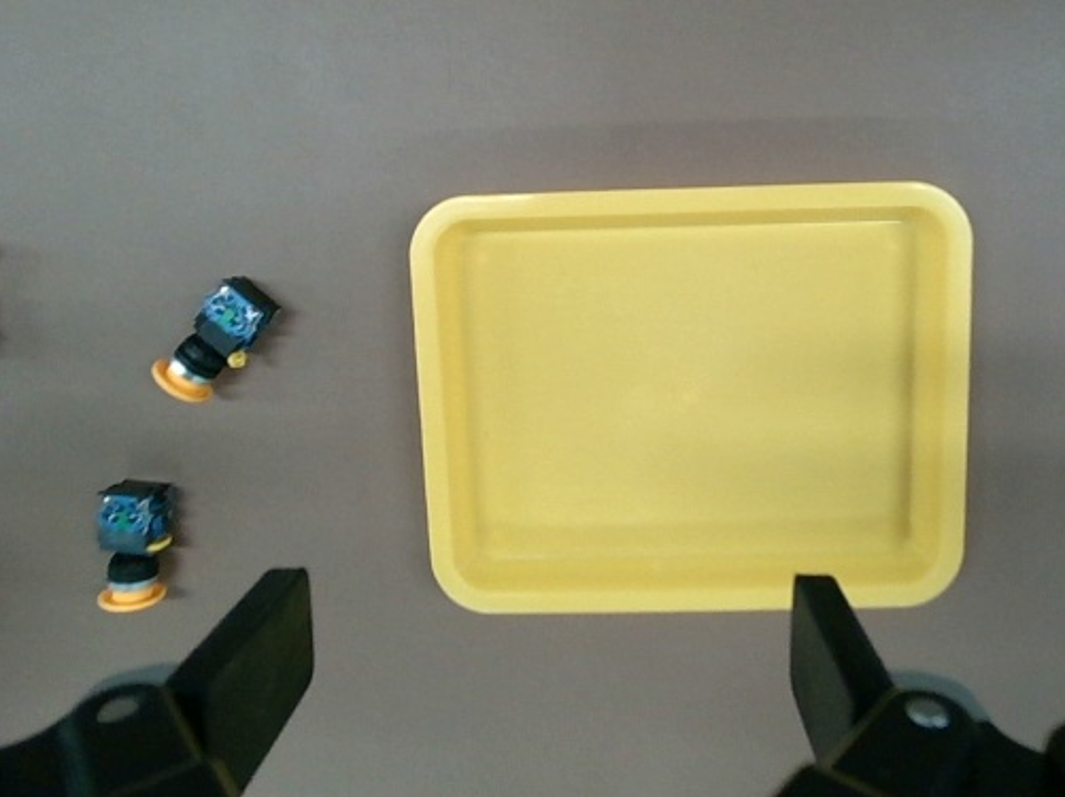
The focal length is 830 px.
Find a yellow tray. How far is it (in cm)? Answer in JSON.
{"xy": [698, 392], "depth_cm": 52.9}
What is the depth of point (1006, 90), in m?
0.496
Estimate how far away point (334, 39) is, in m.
0.507
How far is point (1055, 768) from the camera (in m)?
0.095
